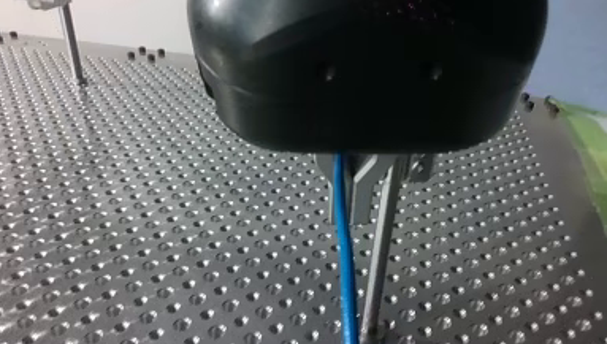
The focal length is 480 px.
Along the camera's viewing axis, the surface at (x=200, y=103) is 54.4 centimeters out.
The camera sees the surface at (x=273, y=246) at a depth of 32.3 centimeters.
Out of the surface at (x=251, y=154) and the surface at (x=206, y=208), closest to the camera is the surface at (x=206, y=208).
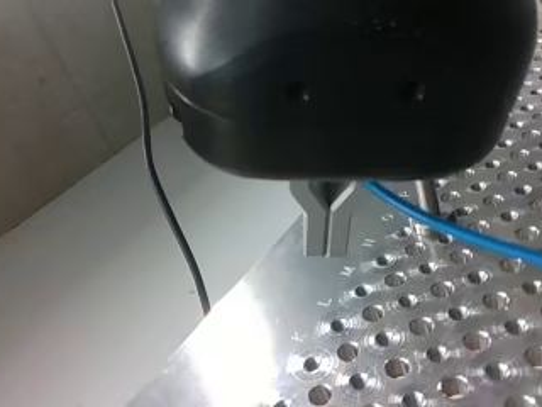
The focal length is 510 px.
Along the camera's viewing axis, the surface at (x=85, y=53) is 249.7 centimeters out.
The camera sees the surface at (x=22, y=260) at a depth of 199.4 centimeters.
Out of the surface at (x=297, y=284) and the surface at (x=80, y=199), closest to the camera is the surface at (x=297, y=284).
